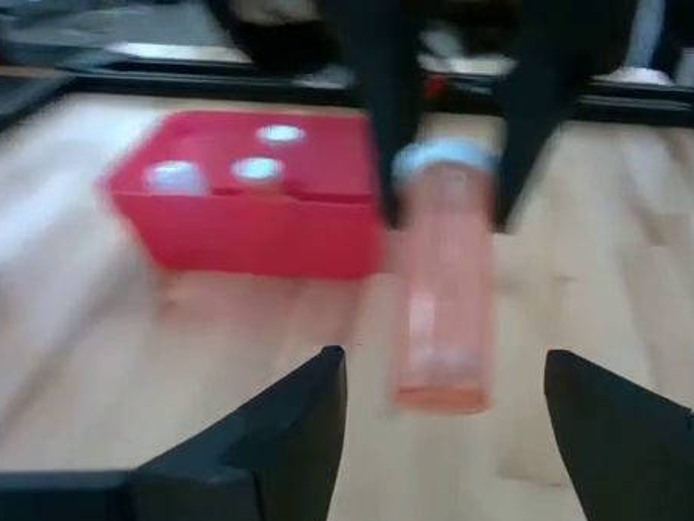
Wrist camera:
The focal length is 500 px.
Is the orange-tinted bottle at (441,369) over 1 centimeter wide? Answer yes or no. yes
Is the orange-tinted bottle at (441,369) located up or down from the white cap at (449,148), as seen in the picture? down
